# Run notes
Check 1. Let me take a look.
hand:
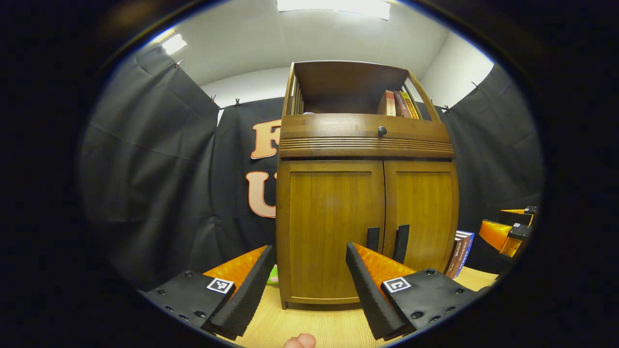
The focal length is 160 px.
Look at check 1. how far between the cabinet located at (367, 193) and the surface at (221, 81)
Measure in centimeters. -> 291.5 cm
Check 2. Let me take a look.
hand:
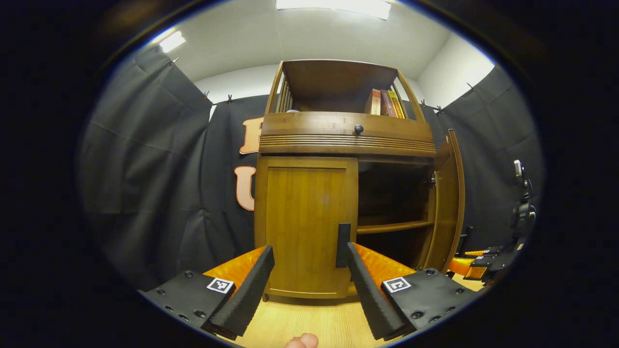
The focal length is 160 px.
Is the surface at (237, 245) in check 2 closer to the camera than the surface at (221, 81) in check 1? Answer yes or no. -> yes
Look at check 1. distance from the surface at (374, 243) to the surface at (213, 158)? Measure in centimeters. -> 110.4 cm
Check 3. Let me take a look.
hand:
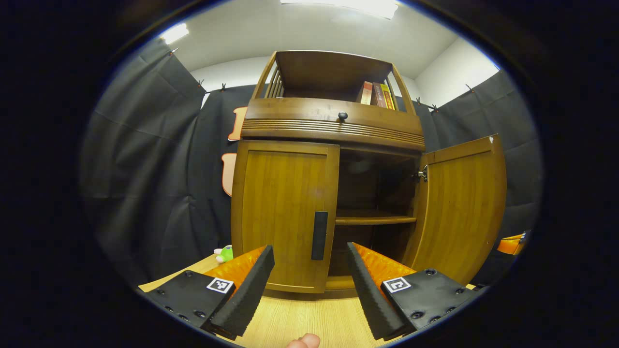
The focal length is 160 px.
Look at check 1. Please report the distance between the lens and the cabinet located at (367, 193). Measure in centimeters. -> 37.7 cm
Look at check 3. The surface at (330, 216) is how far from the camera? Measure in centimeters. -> 38.3 cm
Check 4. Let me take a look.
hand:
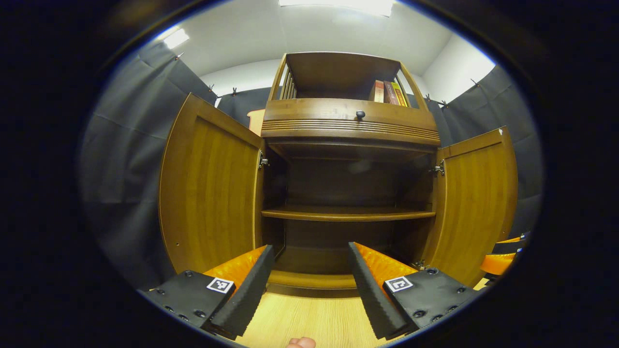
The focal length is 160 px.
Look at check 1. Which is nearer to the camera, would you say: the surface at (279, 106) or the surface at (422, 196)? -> the surface at (422, 196)
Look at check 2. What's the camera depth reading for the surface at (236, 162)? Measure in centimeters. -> 98.6 cm
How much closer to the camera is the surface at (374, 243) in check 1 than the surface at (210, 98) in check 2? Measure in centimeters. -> 70.2 cm
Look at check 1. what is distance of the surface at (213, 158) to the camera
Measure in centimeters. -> 95.1 cm
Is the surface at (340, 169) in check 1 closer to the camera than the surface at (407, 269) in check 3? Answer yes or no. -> no
